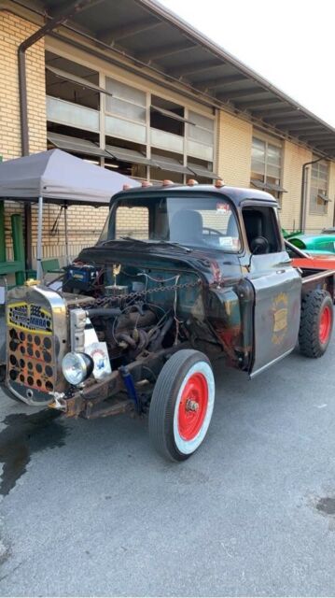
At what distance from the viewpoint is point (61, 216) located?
896 cm

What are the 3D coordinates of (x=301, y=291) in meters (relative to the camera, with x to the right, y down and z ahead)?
(1.65, -0.10, 5.43)

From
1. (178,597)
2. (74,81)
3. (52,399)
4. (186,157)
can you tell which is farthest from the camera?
(186,157)

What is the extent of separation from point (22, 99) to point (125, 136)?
10.1 feet

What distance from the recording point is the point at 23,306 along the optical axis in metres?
3.17

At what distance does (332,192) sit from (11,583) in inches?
953

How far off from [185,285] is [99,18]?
7.18 metres

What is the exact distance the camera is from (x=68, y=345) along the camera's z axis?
303cm

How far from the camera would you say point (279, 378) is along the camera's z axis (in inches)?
203

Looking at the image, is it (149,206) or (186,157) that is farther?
(186,157)

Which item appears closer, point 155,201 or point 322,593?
point 322,593

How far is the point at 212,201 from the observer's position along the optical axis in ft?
13.7

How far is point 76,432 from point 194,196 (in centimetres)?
241

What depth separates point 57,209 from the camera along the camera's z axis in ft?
28.7

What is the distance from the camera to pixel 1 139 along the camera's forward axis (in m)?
7.55

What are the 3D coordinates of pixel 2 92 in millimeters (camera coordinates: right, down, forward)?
(-2789, -3474, 7457)

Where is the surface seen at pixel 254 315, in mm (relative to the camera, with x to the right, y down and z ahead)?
(741, 139, 3771)

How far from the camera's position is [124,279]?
14.0ft

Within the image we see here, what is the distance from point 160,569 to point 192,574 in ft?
0.56

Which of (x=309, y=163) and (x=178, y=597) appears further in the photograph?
(x=309, y=163)

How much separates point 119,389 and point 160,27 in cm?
825

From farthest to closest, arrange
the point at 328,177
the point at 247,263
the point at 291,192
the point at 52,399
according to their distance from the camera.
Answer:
1. the point at 328,177
2. the point at 291,192
3. the point at 247,263
4. the point at 52,399

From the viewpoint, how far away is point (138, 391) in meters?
3.38
